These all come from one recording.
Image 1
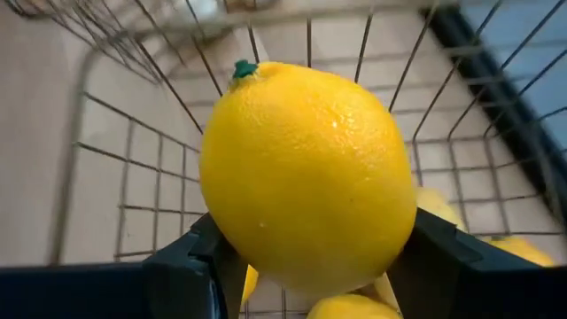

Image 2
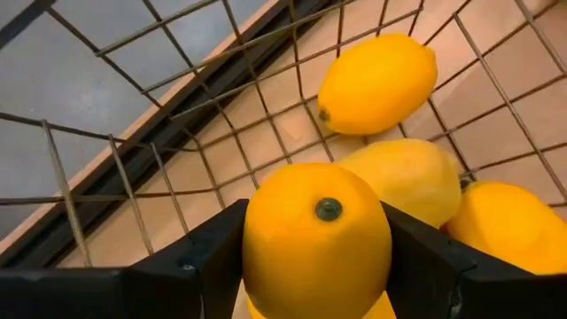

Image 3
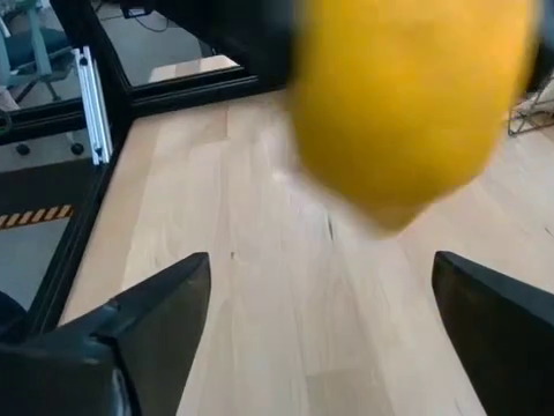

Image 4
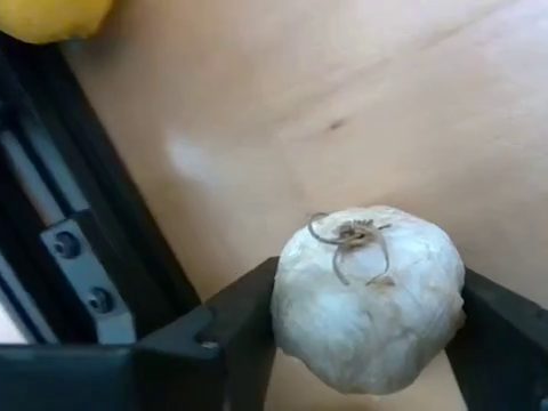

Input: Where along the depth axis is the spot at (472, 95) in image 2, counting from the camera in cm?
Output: 19.6 centimetres
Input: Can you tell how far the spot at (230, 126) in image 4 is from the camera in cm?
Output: 11.9 centimetres
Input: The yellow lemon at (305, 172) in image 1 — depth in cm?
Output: 6.3 centimetres
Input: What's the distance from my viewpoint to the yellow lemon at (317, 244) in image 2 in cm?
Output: 7.1 centimetres
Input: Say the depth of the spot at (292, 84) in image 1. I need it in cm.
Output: 6.7 centimetres
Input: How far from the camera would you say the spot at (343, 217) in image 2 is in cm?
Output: 7.4 centimetres
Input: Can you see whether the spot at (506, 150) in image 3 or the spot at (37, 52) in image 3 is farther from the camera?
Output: The spot at (37, 52) in image 3
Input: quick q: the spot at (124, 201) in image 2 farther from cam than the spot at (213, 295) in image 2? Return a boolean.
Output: True
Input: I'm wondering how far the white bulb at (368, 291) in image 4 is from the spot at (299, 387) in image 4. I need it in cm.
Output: 8.5 centimetres
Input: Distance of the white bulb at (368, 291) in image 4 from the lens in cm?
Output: 7.6 centimetres
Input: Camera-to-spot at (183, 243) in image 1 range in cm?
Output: 6.8 centimetres
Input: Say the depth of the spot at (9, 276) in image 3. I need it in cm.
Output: 142.4 centimetres
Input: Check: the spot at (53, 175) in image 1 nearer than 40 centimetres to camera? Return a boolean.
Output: True
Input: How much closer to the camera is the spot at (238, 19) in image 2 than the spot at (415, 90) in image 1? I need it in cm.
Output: 3.6 centimetres
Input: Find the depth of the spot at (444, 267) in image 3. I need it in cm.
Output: 9.9 centimetres
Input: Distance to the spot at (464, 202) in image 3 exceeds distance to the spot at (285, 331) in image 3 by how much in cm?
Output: 6.1 centimetres
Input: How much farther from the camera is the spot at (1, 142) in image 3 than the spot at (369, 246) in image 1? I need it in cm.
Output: 48.3 centimetres
